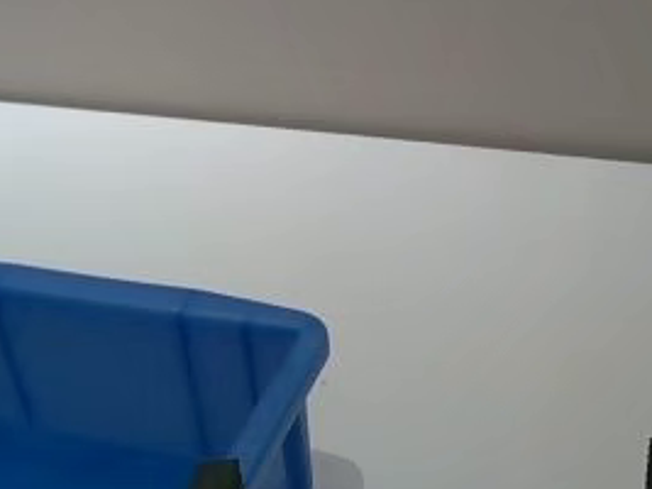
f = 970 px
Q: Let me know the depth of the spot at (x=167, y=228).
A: Close to 19.6 in.
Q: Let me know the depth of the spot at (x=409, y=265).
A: Close to 17.9 in.
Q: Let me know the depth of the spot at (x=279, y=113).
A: Close to 23.1 in.
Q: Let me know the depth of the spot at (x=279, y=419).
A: Close to 11.0 in.
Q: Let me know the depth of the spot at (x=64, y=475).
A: Close to 14.1 in.
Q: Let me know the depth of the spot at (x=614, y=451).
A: Close to 13.9 in.
